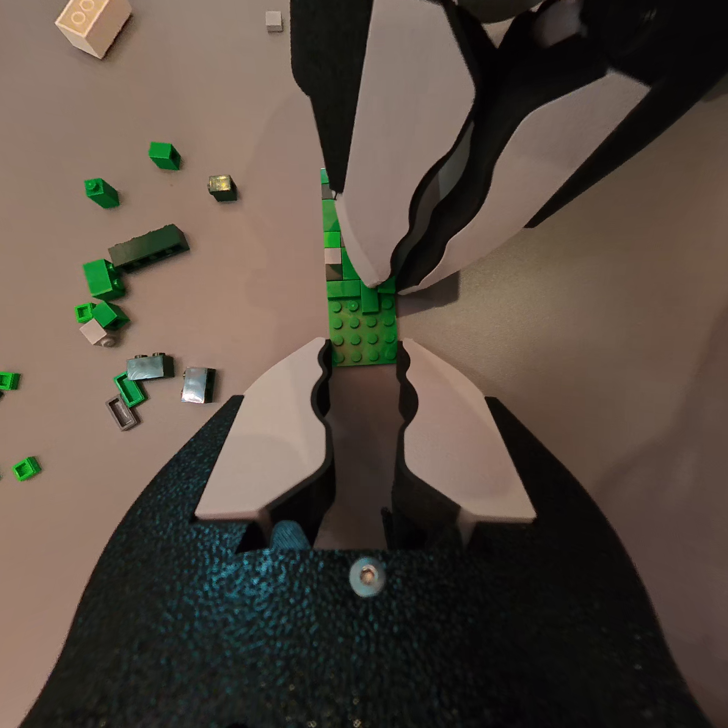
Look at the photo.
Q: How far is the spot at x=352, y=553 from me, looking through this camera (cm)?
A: Roughly 5 centimeters.
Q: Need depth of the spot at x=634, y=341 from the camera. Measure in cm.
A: Roughly 15 centimeters.
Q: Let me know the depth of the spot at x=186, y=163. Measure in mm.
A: Roughly 153 millimeters.
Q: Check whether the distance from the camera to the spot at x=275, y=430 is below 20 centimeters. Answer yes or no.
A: Yes.
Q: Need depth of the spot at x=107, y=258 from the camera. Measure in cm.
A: Roughly 15 centimeters.
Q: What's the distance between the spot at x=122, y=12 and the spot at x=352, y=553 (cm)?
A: Roughly 26 centimeters.
